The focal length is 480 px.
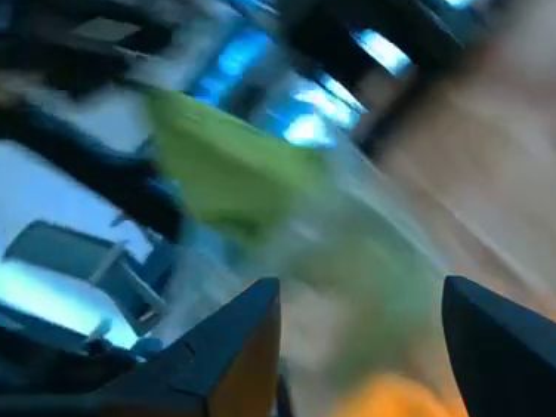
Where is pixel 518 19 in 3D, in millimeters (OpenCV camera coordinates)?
(266, -209, 508)

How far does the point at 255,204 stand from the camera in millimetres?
329

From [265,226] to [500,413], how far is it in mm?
260

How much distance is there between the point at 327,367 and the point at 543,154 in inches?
9.85

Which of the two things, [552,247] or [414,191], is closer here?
[552,247]

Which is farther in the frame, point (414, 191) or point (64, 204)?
point (64, 204)

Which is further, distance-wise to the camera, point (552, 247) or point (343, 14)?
point (343, 14)

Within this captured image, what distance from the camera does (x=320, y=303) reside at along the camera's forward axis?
14.84 inches

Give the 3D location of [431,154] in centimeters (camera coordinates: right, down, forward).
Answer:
(16.2, -5.7, 49.5)

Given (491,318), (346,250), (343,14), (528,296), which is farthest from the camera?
(343,14)

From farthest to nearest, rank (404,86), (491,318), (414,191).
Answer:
1. (404,86)
2. (414,191)
3. (491,318)

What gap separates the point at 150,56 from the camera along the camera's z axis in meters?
0.31

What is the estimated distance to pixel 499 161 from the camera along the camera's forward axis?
1.318 feet

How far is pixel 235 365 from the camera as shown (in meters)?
0.07

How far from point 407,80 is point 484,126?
6.45 inches

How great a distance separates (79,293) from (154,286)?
40.4 centimetres

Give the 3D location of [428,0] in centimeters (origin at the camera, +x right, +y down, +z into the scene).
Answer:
(17.2, -23.7, 53.5)

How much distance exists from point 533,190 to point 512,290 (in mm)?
87

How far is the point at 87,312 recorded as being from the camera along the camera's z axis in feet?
8.18

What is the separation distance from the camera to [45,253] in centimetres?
227.9

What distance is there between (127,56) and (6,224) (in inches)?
97.05

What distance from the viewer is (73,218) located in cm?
251.0

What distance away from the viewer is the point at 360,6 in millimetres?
530
